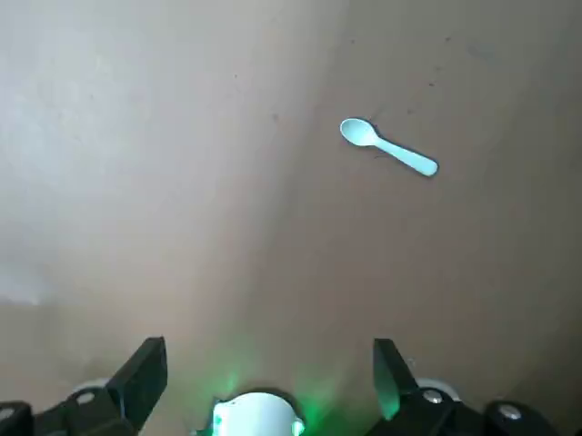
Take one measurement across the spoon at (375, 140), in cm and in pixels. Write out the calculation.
True size ≈ 15.8 cm
Edges: (341, 123), (436, 171)
Apparent size = √((436 - 341)² + (171 - 123)²) = 106 px
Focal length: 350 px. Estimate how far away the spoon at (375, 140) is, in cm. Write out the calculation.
Distance = focal length · true size / apparent size = 350 · 15.8 / 106 = 52.2 cm
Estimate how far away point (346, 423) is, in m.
0.73
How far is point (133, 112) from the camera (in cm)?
47.6
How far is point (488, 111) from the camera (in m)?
0.47
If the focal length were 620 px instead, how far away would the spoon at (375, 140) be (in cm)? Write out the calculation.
Distance = focal length · true size / apparent size = 620 · 15.8 / 106 = 92.4 cm
